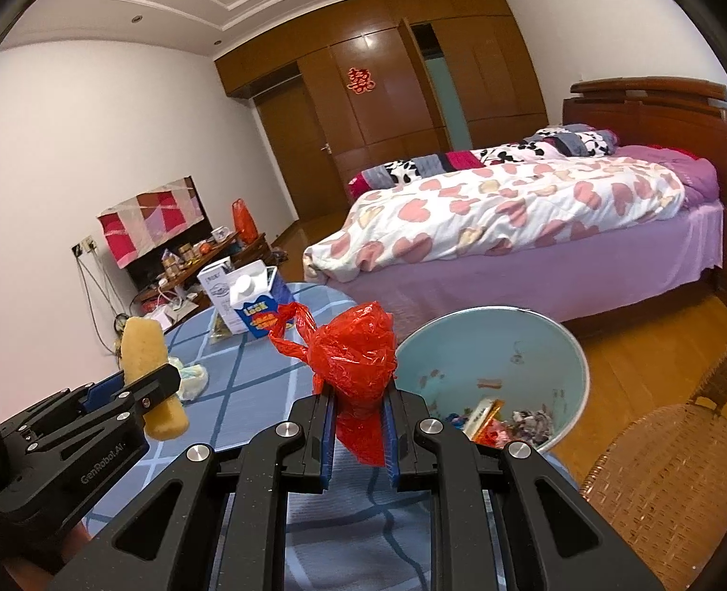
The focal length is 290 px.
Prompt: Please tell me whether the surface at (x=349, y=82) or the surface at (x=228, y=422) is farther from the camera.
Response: surface at (x=349, y=82)

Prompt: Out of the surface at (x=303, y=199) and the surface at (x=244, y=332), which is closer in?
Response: surface at (x=244, y=332)

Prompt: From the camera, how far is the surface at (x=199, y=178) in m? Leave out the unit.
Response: 2.24

